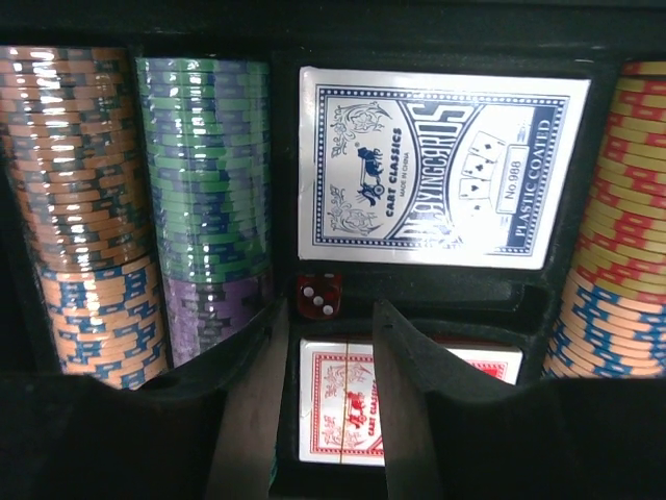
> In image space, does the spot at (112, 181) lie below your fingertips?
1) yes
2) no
2
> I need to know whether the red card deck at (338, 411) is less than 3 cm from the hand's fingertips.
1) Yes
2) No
2
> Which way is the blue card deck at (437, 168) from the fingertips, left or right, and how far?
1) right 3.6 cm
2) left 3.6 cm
1
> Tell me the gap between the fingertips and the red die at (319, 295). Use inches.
0.4 in.
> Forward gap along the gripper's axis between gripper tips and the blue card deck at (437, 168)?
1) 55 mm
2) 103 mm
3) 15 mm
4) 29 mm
4
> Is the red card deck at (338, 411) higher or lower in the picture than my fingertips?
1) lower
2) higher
1
